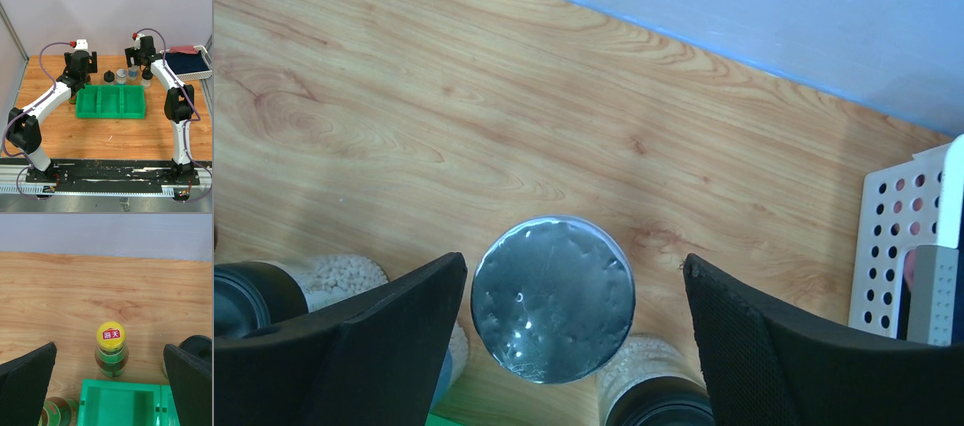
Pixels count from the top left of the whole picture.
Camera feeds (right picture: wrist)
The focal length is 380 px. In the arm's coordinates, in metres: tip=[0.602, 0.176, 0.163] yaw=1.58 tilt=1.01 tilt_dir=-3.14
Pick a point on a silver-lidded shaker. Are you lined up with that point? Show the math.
Silver-lidded shaker: pixel (553, 297)
Where the gripper would land if it went straight down: (570, 260)
Error right in the image ≈ -0.005 m
Error up in the image ≈ -0.013 m
Image right, in the arm's axes = (cos(yaw), sin(yaw)) = (cos(1.58), sin(1.58)) = (-0.009, 1.000)
Image up, in the arm's axes = (-sin(yaw), cos(yaw)) = (-1.000, -0.009)
Move = error right × image right + error up × image up = -0.005 × (-0.009, 1.000) + (-0.013) × (-1.000, -0.009) = (0.013, -0.005) m
New position = tip + move = (0.602, 0.176) + (0.013, -0.005) = (0.615, 0.171) m
Distance to move = √(0.013² + (-0.005)²) = 0.014 m
Lined up (within 0.02 m)? 0.014 < 0.02, so yes
